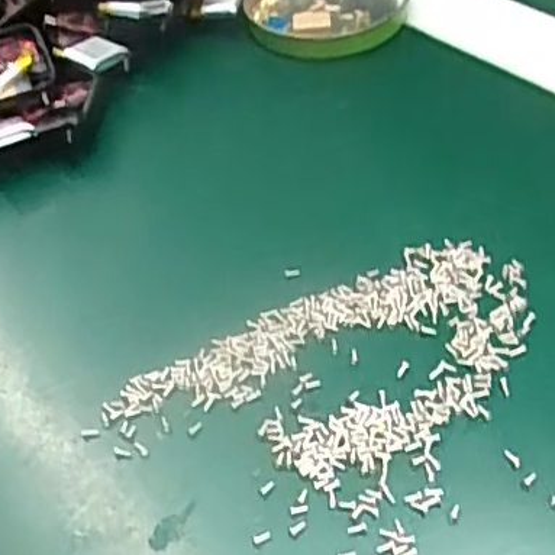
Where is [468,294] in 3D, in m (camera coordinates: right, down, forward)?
(0.053, 0.005, 0.235)

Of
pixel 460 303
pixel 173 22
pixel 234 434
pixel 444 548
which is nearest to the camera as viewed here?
pixel 444 548

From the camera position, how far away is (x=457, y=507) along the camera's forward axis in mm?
192

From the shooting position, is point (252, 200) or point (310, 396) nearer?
point (310, 396)

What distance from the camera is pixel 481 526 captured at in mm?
189

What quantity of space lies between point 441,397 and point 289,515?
0.162ft

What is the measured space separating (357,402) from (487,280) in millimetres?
55

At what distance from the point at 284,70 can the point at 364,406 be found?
0.156m

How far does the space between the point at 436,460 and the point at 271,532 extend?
0.044 m

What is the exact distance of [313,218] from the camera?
33.1 cm

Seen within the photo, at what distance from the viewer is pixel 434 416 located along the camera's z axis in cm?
20.9

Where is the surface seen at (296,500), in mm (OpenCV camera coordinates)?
(4, 53, 197)

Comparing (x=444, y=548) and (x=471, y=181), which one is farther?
(x=471, y=181)

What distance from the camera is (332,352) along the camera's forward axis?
8.86 inches

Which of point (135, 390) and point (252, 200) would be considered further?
point (252, 200)

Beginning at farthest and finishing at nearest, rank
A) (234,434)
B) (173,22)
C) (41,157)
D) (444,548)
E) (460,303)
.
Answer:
(173,22)
(41,157)
(460,303)
(234,434)
(444,548)

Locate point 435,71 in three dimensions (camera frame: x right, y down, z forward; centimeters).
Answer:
(5.8, -7.5, 31.2)

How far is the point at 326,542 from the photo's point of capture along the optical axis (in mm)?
190

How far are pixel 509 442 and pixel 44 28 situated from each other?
0.739ft

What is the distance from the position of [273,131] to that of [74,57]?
7.6 centimetres

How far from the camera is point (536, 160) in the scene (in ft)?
0.997

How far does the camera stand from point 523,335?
22.4cm

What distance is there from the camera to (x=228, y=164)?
317 millimetres
